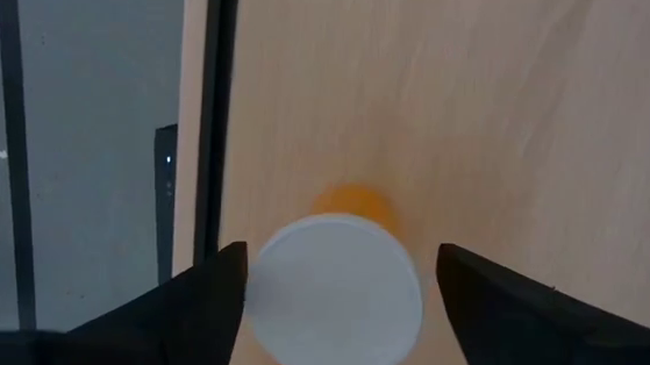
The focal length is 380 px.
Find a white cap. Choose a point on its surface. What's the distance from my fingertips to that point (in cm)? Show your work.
Where the fingertips would meet: at (351, 263), depth ≈ 11.0 cm
White cap: at (333, 305), depth ≈ 9.0 cm
Forward = object depth - fingertip depth = 9.0 - 11.0 = -2.0 cm
Right of the fingertips ≈ -0.6 cm
Down from the fingertips ≈ 0.7 cm
Distance = √(forward² + right² + down²) = √((-2.0)² + (-0.6)² + 0.7²) = 2.2 cm
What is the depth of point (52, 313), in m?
1.333
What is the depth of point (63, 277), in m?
1.291
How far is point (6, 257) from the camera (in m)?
1.311
